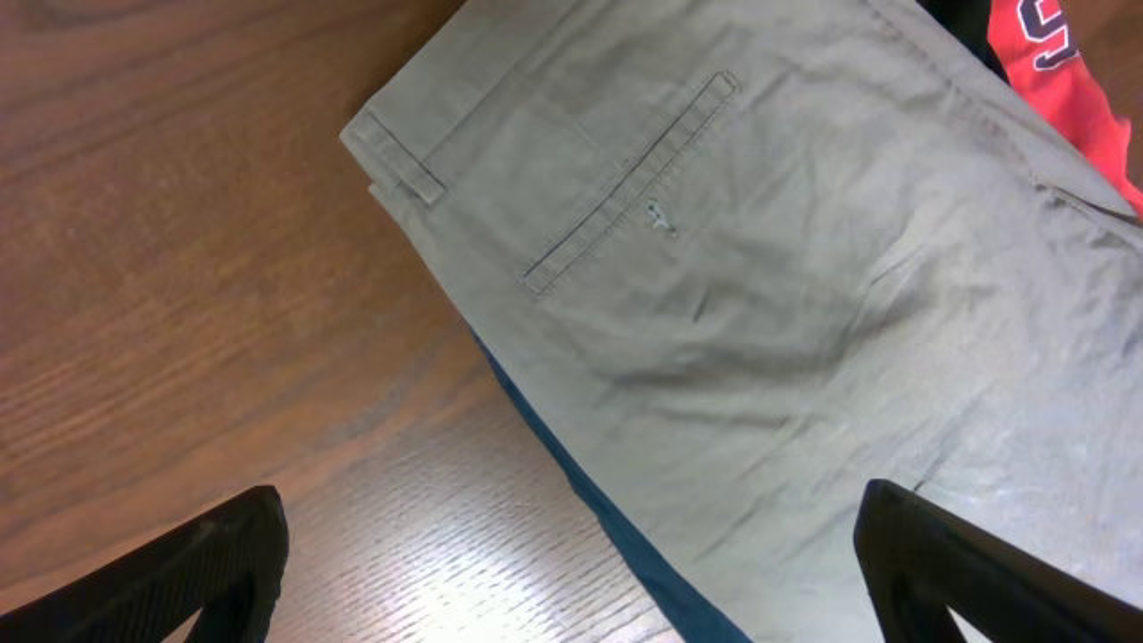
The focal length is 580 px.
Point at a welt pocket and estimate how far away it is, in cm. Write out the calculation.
Pixel: (636, 179)
Opposite edges: (529, 290), (733, 79)
Size in pixels = √((733 − 529)² + (290 − 79)²) = 293 px
Actual size ≈ 13.7 cm
Depth = focal length × actual size ÷ size in pixels = 580 × 13.7 ÷ 293 = 27.1 cm
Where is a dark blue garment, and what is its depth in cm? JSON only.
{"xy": [640, 556], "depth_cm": 30.3}
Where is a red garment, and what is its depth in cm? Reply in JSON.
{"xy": [1029, 38], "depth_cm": 31.8}
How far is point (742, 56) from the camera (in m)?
0.27
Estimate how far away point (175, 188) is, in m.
0.28
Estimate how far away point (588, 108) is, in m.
0.27
